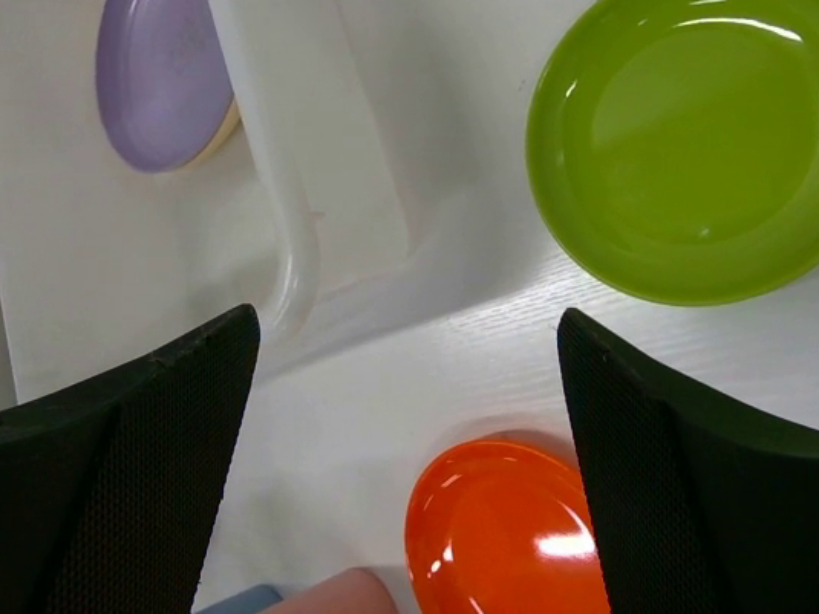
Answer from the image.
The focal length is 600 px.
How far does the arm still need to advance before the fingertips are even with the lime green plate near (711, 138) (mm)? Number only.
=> 126
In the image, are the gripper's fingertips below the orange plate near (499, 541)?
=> no
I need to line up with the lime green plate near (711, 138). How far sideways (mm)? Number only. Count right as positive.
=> 130
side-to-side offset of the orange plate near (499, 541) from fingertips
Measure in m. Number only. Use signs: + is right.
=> 0.045
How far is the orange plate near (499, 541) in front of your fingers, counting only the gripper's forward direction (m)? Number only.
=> 0.007
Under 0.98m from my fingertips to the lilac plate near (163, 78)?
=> yes
